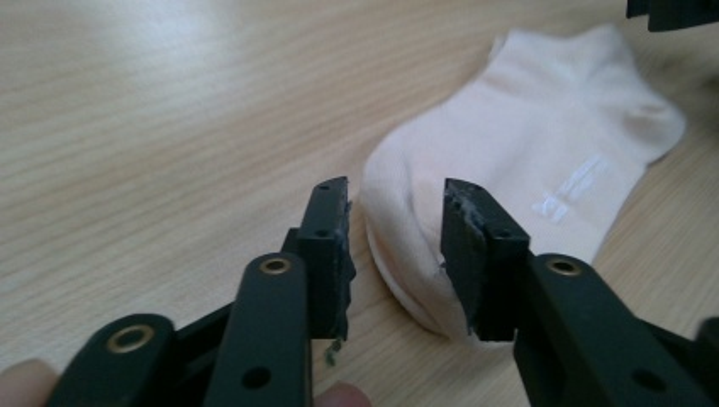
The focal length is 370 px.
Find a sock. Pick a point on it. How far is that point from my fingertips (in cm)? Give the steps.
Where the fingertips would meet: pixel (391, 228), depth ≈ 11.4 cm
Sock: pixel (553, 131), depth ≈ 17.1 cm
Ahead = object depth - fingertip depth = 17.1 - 11.4 = 5.7 cm
Right of the fingertips ≈ 8.1 cm
Down from the fingertips ≈ -4.1 cm
Straight-line distance = √(ahead² + right² + down²) = √(5.7² + 8.1² + (-4.1)²) = 10.7 cm
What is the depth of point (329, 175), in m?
0.14
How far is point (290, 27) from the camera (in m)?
0.18
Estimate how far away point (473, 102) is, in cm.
16.8
